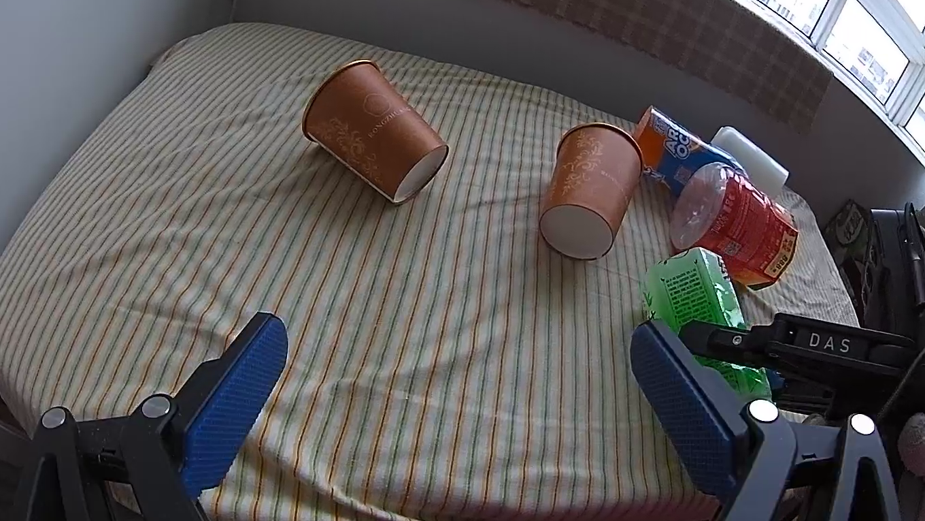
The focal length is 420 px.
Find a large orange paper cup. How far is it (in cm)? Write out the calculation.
Location: (356, 113)
Edges: (343, 164), (406, 101)
Size in the image = sqrt((406 - 343)^2 + (164 - 101)^2) = 89 px
Physical size: about 5.7 cm
Distance from the camera = focal length * physical size / size in the image = 420 * 5.7 / 89 = 26.9 cm
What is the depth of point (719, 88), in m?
0.516
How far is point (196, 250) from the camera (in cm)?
21.5
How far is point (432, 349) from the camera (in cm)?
21.4
